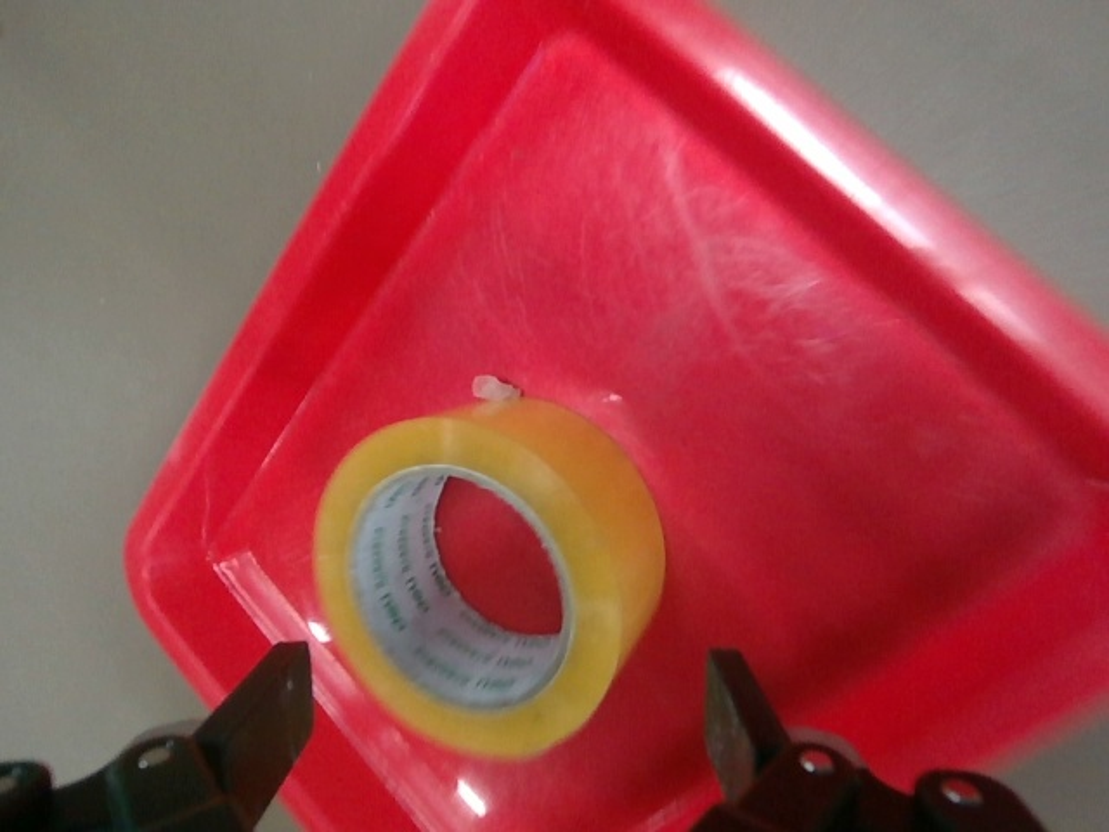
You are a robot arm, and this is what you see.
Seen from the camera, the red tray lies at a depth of 220 mm.
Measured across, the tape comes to 112 mm.
